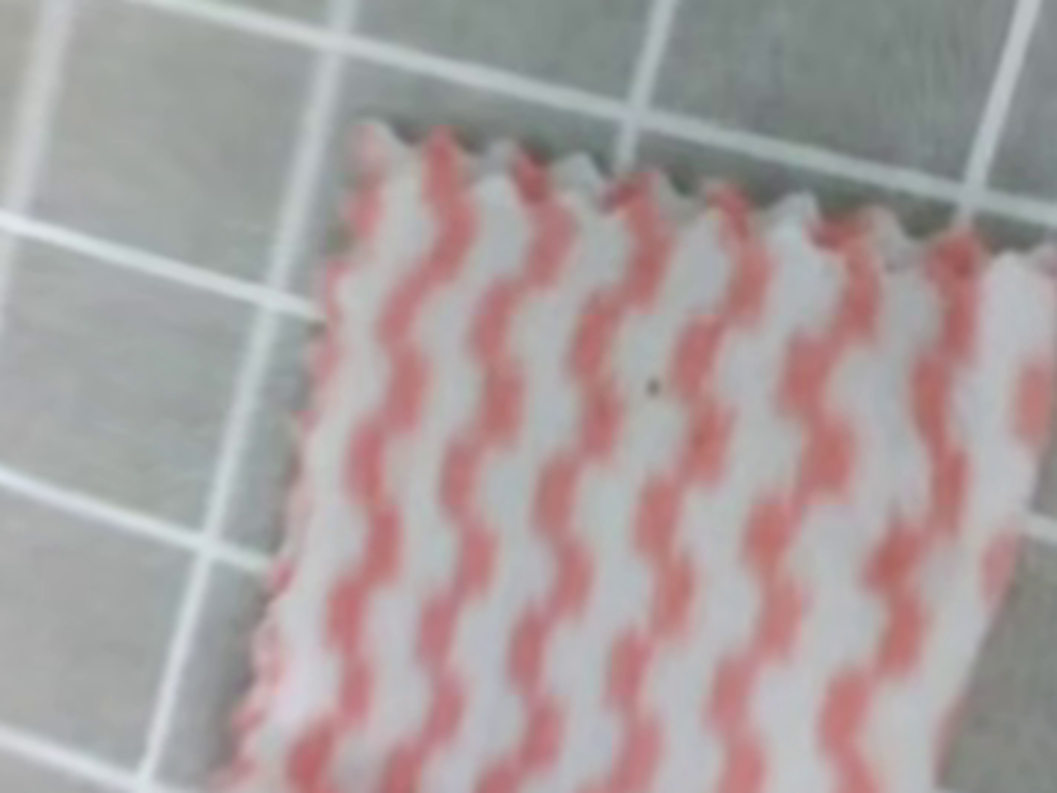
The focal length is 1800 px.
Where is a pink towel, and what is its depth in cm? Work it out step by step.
Position in the image: (660, 503)
Opposite edges: (288, 539), (957, 701)
Size in pixels = √((957 − 288)² + (701 − 539)²) = 688 px
Real size ≈ 10.5 cm
Distance = focal length × real size ÷ size in pixels = 1800 × 10.5 ÷ 688 = 27.5 cm
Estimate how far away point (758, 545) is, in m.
0.257
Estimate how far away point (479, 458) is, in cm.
27.1
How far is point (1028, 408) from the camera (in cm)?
24.6
